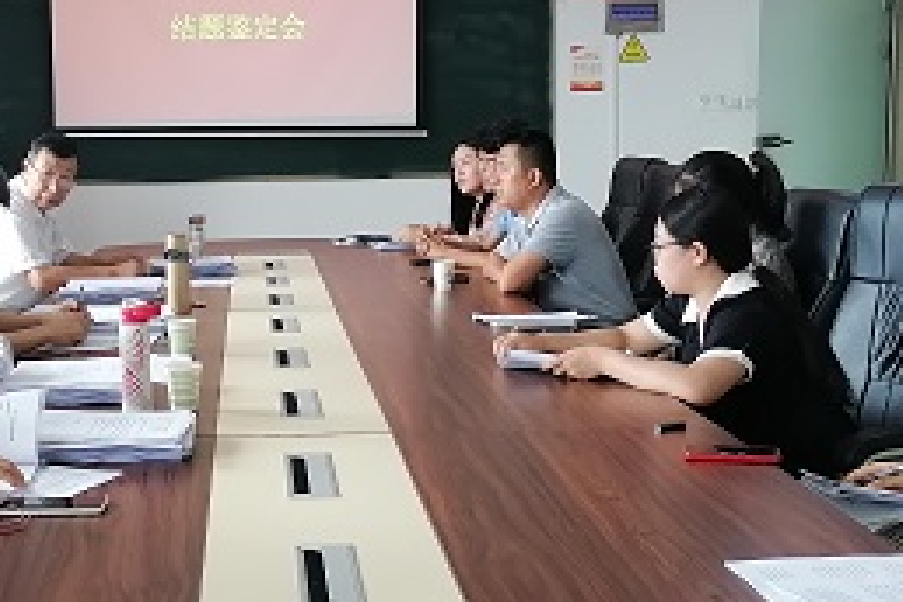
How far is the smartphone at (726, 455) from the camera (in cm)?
286.0
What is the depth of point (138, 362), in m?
3.109
